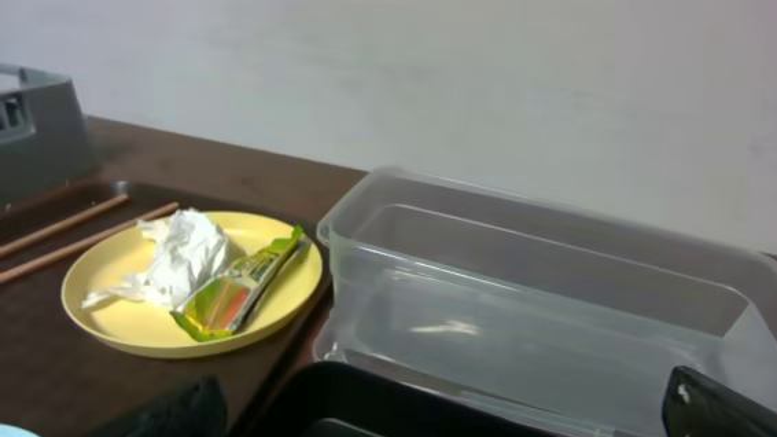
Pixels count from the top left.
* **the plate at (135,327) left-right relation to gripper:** Left.
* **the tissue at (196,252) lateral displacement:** Left: 7.5 inches.
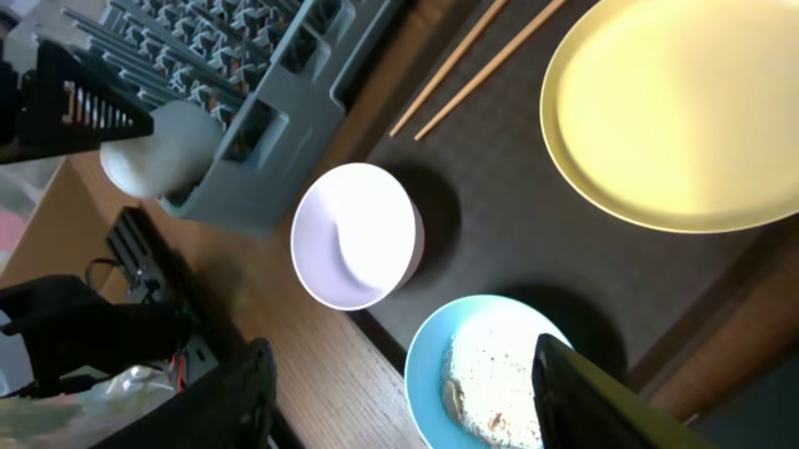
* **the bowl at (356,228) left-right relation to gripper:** Left.
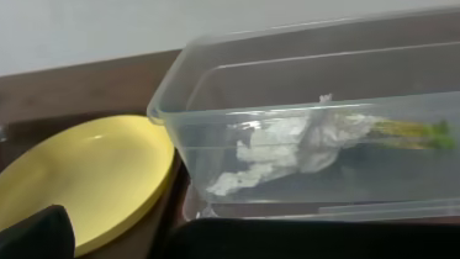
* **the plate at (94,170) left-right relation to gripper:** Left.
